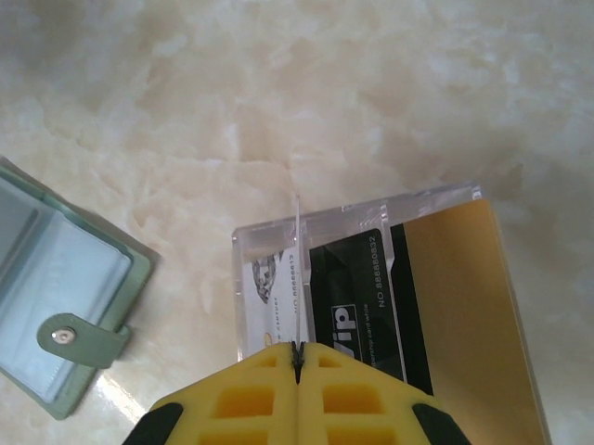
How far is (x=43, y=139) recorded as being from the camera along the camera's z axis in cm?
25.8

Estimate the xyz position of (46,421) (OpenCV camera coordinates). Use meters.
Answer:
(-0.147, 0.115, 0.212)

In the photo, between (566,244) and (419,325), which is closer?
(419,325)

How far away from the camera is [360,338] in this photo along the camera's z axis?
5.56 inches

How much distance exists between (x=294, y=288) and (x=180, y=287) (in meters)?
0.09

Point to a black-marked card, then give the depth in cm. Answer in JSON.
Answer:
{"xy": [357, 307], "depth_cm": 14.3}

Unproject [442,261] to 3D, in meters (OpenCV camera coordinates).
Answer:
(0.051, 0.013, 0.129)

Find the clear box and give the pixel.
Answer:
(357,216)

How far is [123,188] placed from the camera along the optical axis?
0.23 meters

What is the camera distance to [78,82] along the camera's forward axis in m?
0.26

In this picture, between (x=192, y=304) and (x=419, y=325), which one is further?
(x=192, y=304)

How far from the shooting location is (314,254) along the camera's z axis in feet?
0.53

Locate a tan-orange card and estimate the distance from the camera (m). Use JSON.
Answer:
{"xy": [464, 316], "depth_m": 0.122}

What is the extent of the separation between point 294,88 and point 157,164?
0.326 ft

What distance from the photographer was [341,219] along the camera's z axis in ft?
0.50

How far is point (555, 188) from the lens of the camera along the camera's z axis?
0.596 ft

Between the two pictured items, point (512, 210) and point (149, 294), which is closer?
point (512, 210)

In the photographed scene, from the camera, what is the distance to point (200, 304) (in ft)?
0.68

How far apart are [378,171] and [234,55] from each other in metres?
0.12
